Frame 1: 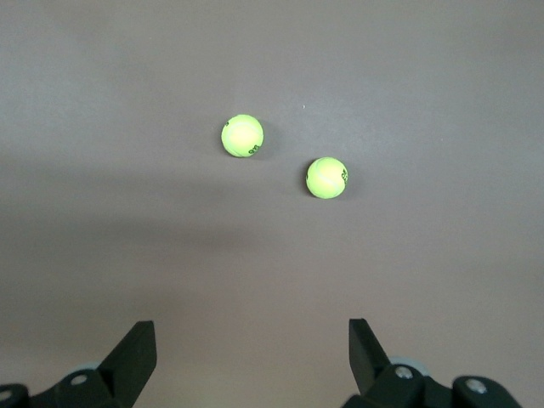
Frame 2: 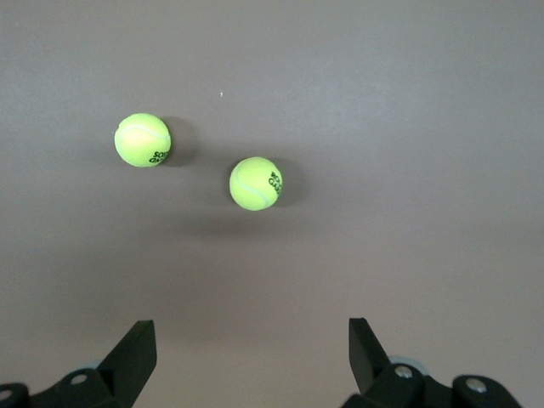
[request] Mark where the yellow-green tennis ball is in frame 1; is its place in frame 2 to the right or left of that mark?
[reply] left
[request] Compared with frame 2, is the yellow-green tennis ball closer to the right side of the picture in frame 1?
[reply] yes
